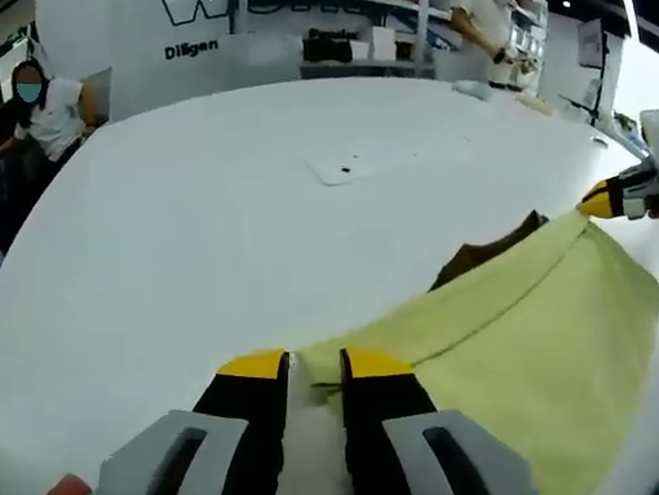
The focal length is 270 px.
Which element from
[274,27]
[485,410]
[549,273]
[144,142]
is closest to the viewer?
[485,410]

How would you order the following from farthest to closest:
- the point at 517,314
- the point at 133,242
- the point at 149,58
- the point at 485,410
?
the point at 149,58
the point at 133,242
the point at 517,314
the point at 485,410

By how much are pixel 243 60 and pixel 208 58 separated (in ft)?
2.850

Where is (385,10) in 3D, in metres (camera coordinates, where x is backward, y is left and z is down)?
(-1.962, -0.606, -2.368)

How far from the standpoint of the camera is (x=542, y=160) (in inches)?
14.59

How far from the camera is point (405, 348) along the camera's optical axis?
5.07 inches

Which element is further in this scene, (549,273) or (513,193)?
(513,193)

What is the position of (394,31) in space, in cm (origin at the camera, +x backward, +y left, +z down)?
(-189.9, -63.1, -196.8)

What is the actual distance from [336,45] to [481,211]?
1.932 metres

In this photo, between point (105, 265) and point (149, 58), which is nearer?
point (105, 265)

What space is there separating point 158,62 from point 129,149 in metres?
1.967

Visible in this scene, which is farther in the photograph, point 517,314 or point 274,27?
point 274,27

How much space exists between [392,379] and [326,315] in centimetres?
8.3

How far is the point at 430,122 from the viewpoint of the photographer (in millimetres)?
448

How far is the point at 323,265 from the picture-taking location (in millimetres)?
194

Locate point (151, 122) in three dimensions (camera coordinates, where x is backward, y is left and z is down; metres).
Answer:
(-0.487, 0.410, -0.284)

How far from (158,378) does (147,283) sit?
0.079 meters

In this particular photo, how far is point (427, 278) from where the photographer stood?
0.610ft

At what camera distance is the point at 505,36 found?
3.080 feet

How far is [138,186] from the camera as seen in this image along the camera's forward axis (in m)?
0.273

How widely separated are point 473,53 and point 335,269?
1505 millimetres

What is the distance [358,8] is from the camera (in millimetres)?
1880

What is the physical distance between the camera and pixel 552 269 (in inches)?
6.82
